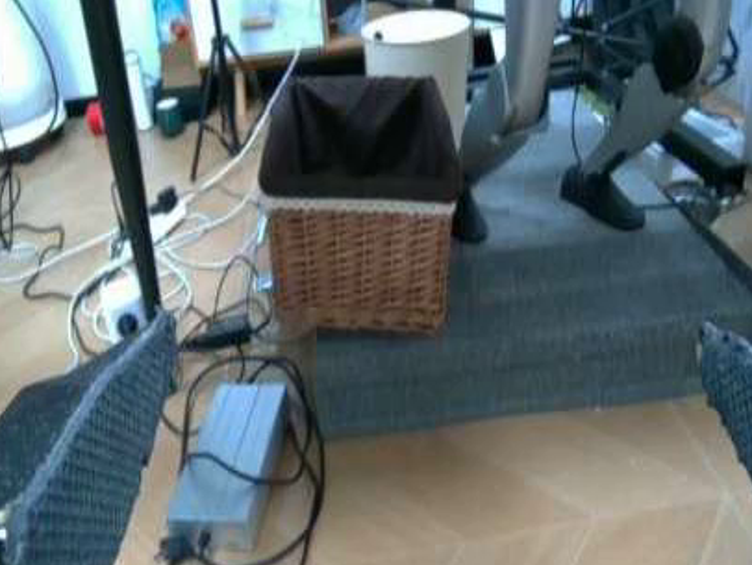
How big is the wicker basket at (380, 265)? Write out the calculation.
True size ≈ 29.2 cm
Edges: (272, 261), (448, 268)
Apparent size = √((448 - 272)² + (268 - 261)²) = 176 px
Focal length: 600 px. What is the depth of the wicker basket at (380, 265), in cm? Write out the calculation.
Distance from the camera = focal length × true size / apparent size = 600 × 29.2 / 176 = 99.5 cm
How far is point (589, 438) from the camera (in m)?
1.007
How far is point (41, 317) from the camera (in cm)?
144.3
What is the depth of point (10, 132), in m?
2.151
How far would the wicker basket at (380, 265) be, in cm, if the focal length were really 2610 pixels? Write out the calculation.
Distance from the camera = focal length × true size / apparent size = 2610 × 29.2 / 176 = 433.0 cm
